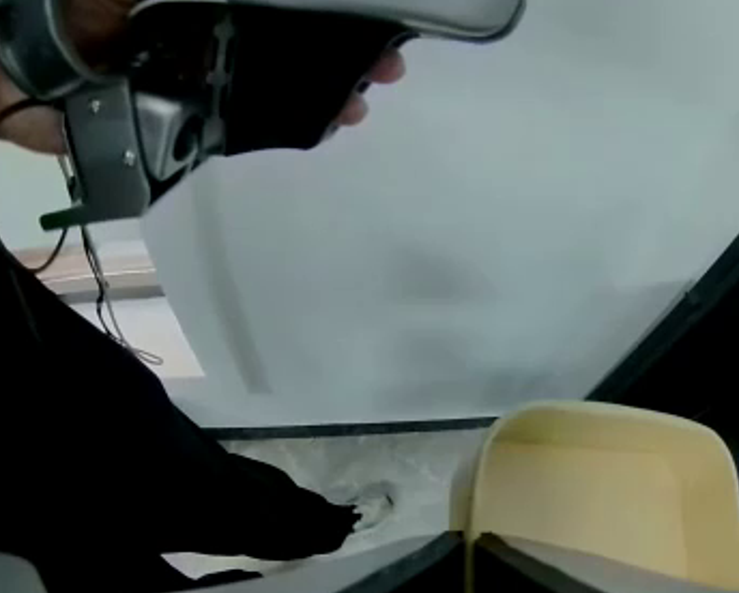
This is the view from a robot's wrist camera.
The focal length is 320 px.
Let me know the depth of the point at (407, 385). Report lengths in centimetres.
88.7 cm or so.
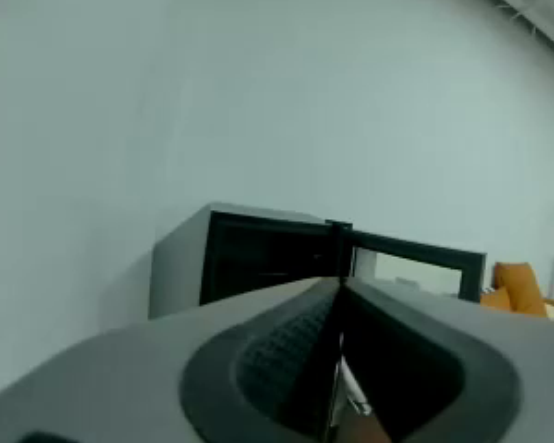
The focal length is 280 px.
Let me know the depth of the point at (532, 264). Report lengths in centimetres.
173.3 cm or so.
